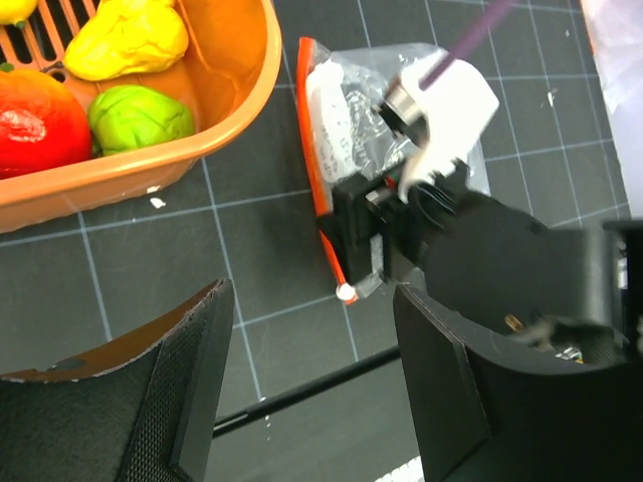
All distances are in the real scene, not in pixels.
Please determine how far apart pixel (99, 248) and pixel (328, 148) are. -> 21.3 centimeters
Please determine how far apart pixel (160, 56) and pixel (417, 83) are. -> 19.0 centimeters
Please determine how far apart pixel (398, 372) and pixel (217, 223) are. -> 24.2 centimeters
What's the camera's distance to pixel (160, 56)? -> 28.4 centimeters
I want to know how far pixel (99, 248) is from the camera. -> 31.1 centimeters
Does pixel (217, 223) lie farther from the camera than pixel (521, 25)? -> no
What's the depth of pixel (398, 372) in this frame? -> 41.9 centimeters
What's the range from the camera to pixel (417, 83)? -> 21.2 centimeters
